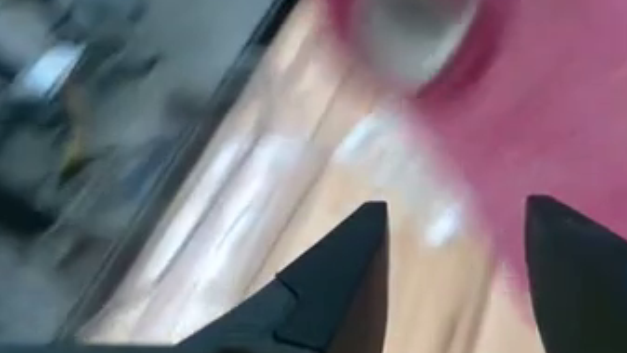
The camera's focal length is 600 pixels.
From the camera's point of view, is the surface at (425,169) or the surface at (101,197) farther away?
The surface at (101,197).
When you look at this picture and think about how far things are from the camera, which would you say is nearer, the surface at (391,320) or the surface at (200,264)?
The surface at (391,320).
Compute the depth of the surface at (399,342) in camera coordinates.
~41.5 centimetres.
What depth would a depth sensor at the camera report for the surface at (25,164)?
~276.2 centimetres.
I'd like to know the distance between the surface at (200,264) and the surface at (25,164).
~246.4 centimetres.
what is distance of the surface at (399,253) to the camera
~45.6 centimetres.
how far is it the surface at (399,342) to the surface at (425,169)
~14.3 centimetres.
